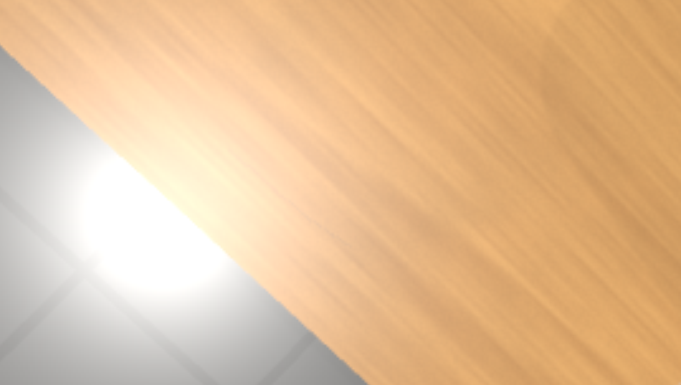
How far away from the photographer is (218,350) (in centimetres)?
17.9

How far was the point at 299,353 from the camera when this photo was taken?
0.180 metres

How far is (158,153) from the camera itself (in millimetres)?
179

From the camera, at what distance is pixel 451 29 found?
0.603 ft

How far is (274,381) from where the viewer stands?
0.180m

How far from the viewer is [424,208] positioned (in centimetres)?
18.2

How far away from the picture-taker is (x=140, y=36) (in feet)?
0.590

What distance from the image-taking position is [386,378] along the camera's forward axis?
0.590ft
